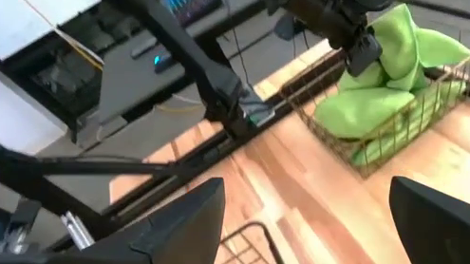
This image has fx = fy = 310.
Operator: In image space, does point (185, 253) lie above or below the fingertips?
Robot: Below
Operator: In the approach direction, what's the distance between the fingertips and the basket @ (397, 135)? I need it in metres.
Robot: 0.387 metres
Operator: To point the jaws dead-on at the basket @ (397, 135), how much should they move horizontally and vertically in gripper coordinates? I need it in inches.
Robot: Right by 7.2 inches, down by 4.7 inches
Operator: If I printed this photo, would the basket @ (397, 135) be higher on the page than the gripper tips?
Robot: Yes
